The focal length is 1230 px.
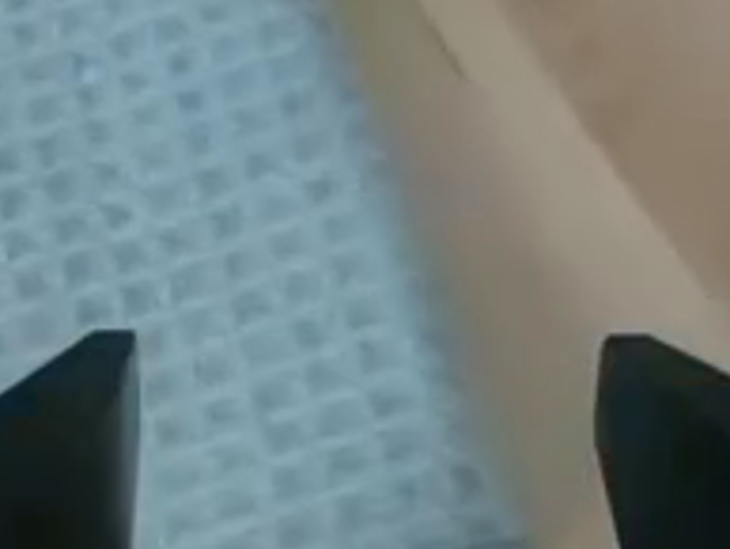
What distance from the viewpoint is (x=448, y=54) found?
0.651 feet

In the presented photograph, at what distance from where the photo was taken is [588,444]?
180mm

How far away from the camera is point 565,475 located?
17.9 cm

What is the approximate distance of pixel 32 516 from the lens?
7.3 cm

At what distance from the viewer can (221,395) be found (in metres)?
0.171

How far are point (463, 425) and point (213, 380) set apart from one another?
35mm

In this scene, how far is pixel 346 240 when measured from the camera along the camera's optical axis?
0.179 metres

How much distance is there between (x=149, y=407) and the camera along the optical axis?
17.0cm

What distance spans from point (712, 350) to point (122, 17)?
10.3cm

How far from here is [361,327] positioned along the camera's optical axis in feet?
0.571

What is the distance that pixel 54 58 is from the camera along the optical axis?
0.189 meters

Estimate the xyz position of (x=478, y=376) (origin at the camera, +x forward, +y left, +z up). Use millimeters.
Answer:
(183, -16, -15)

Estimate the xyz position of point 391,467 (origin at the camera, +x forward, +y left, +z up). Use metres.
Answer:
(0.166, -0.003, -0.025)

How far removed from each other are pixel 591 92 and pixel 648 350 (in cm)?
9.9

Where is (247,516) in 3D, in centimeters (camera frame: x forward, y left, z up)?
(16.3, 1.6, -3.2)

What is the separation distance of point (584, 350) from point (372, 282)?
0.110 ft
